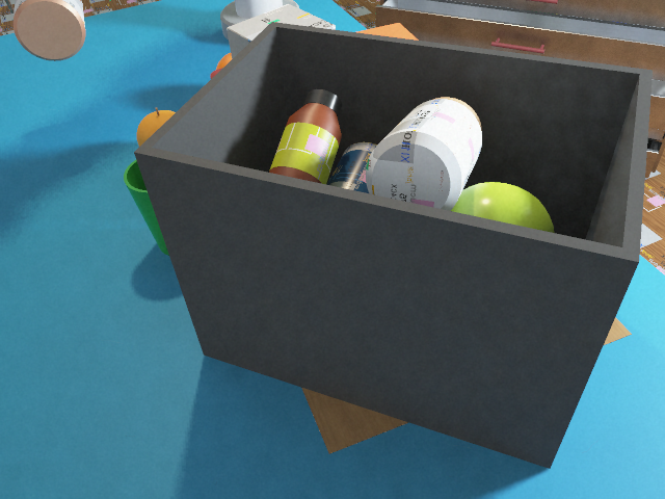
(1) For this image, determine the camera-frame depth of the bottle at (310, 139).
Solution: ~0.461 metres
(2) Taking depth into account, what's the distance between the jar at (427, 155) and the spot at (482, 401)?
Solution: ~0.182 metres
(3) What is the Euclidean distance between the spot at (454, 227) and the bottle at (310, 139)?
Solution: ~0.175 metres
